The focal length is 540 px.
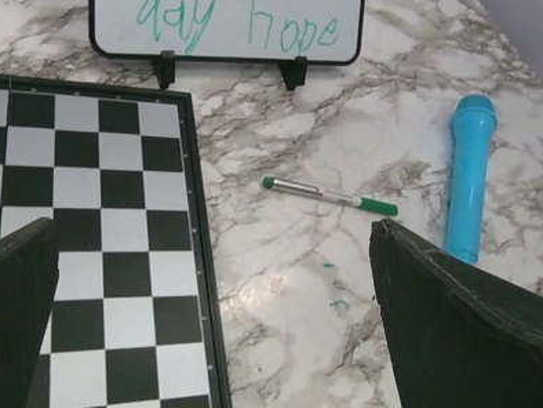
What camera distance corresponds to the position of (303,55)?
0.57m

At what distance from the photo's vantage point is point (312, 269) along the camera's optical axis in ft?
1.61

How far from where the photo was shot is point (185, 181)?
45.4 cm

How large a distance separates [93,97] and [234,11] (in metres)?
0.17

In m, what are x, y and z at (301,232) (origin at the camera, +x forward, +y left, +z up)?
(0.503, -0.027, -0.025)

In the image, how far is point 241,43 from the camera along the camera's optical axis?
533 mm

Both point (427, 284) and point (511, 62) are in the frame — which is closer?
point (427, 284)

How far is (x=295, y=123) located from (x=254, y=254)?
160mm

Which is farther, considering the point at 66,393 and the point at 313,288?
the point at 313,288

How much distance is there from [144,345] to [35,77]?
24.1 centimetres

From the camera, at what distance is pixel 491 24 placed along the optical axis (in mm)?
809

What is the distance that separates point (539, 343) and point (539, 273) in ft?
1.93

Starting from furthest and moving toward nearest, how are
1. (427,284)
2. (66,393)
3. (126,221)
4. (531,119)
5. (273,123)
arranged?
(531,119)
(273,123)
(126,221)
(66,393)
(427,284)

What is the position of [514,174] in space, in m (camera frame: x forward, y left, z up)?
(0.662, -0.291, 0.036)

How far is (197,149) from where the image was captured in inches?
18.65

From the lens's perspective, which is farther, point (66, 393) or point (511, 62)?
point (511, 62)

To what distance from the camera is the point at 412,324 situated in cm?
11.9

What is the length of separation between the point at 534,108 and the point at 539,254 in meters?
0.24

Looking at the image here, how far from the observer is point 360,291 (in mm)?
499

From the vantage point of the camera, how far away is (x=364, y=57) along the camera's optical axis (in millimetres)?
657

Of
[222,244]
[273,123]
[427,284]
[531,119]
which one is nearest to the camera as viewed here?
[427,284]

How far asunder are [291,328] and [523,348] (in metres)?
0.39

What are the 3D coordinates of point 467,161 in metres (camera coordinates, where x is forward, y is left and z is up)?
(0.593, -0.211, 0.046)
